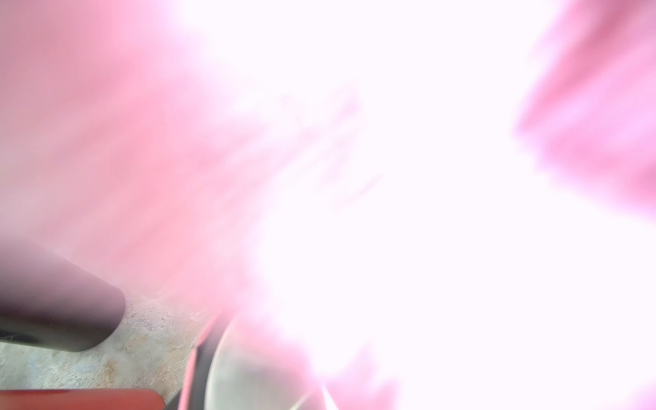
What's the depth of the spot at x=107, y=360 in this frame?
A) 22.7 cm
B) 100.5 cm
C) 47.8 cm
A)
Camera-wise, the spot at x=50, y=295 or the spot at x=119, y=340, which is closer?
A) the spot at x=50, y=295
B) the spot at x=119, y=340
A)
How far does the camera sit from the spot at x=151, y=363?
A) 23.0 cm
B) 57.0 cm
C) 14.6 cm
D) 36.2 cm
A)
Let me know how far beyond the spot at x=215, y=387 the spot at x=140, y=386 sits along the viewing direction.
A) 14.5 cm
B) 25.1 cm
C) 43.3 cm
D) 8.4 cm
A)
